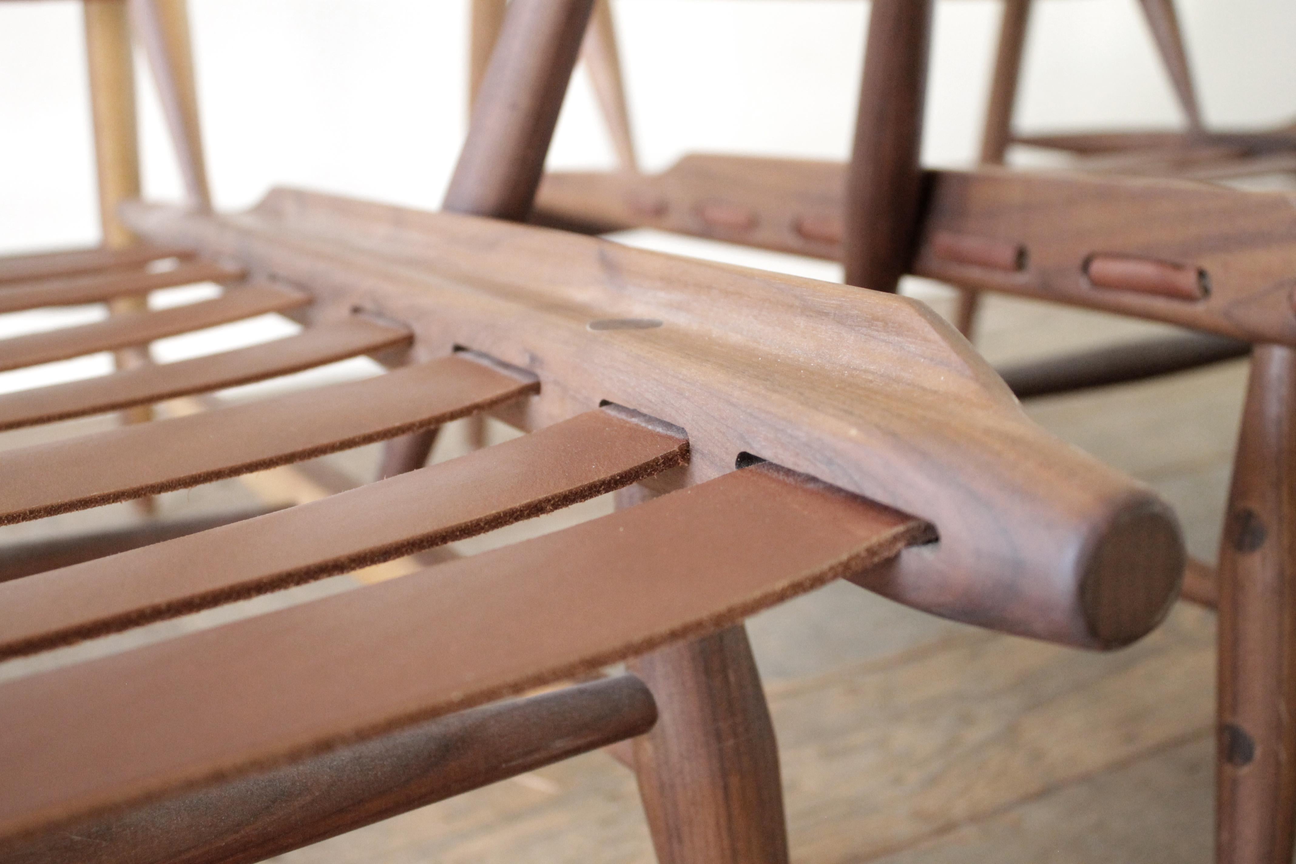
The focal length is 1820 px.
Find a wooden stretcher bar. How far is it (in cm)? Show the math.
Location: (739, 408)
Edges: (132, 206), (1182, 564)
Size in the image = √((1182 - 132)² + (564 - 206)²) = 1109 px
True size ≈ 31.6 cm
Depth = focal length × true size / size in the image = 1820 × 31.6 / 1109 = 51.9 cm
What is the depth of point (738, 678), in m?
0.63
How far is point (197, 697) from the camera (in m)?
0.40
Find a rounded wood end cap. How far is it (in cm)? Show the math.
Location: (1133, 573)
Edges: (1107, 646), (1159, 500)
Size in the image = √((1159 - 1107)² + (646 - 500)²) = 155 px
True size ≈ 3.6 cm
Depth = focal length × true size / size in the image = 1820 × 3.6 / 155 = 42.3 cm
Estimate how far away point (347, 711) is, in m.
0.39
